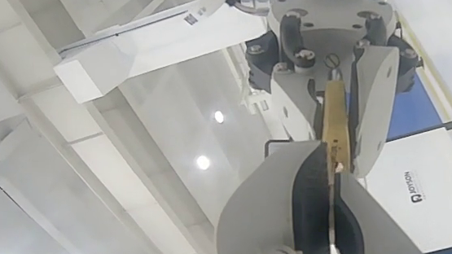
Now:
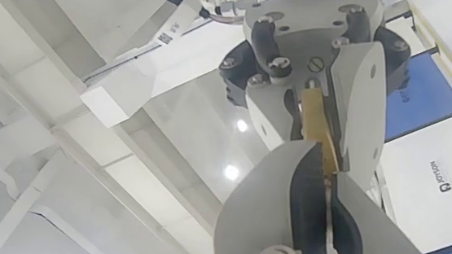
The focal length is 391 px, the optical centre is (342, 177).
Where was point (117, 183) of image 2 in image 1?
[83, 161]
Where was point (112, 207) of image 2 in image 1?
[75, 185]
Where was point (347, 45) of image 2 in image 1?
[369, 46]
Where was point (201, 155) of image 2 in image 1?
[174, 142]
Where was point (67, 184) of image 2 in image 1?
[29, 157]
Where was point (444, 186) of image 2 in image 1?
[415, 197]
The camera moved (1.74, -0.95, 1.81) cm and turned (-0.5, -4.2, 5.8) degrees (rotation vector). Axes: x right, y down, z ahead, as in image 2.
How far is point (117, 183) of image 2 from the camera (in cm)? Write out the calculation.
Match in image 1: (83, 161)
Lens distortion: too large to triangulate
Estimated depth ≈ 364.5 cm
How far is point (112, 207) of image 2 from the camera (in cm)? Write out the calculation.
Match in image 1: (75, 185)
Lens distortion: too large to triangulate
Estimated depth ≈ 354.6 cm
